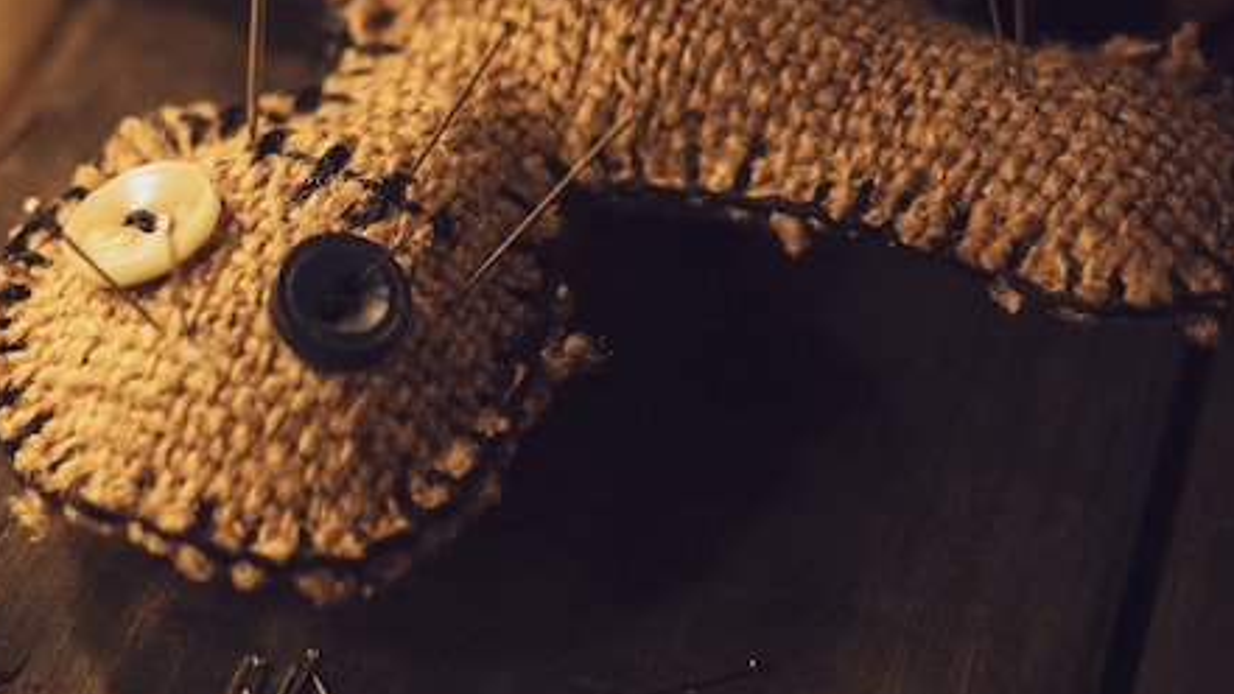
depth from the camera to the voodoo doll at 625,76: 19.2 cm.
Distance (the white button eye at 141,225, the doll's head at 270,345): 1.5 cm.
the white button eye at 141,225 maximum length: 1.2 cm.
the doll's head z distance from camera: 17.6 cm.
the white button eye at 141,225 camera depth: 18.1 cm.
